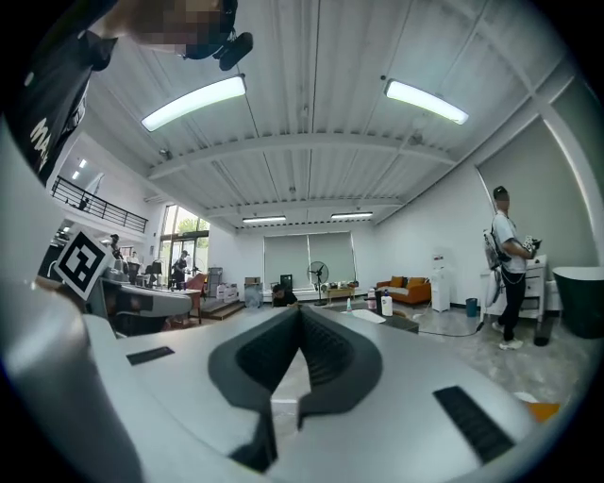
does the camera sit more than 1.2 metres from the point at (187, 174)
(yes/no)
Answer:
yes
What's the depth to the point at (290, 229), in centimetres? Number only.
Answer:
528.7
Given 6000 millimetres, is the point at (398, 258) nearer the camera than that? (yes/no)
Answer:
yes
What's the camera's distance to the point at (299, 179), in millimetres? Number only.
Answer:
2632
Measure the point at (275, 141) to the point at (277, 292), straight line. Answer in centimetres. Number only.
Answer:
242.8
